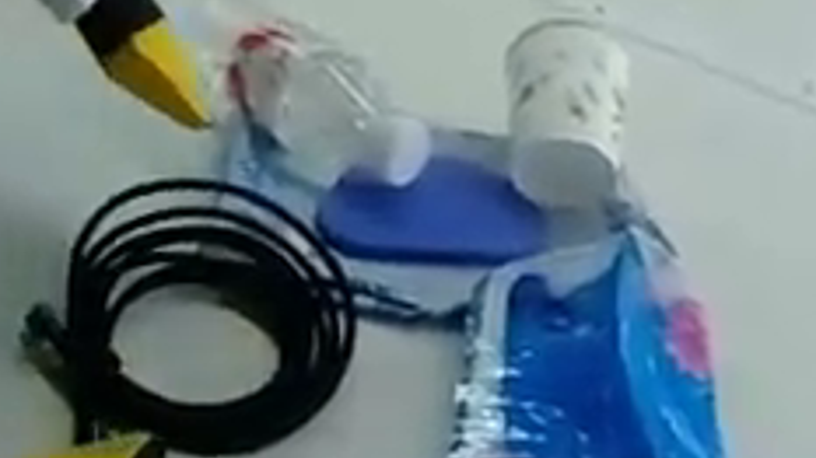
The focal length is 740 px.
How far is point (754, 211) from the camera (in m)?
0.44
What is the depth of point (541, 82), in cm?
37.3
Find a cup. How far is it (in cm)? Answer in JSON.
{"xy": [565, 113], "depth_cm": 35.6}
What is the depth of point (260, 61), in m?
0.36
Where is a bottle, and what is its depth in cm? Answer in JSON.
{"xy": [302, 96], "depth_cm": 35.3}
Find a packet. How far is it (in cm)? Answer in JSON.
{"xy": [586, 400], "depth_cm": 26.3}
